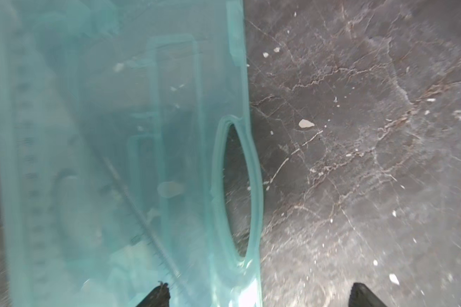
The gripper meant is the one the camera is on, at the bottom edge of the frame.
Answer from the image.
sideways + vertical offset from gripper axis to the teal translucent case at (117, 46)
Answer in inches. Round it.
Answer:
4 in to the left, 3 in up
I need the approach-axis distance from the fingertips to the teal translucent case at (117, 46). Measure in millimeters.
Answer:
103 mm
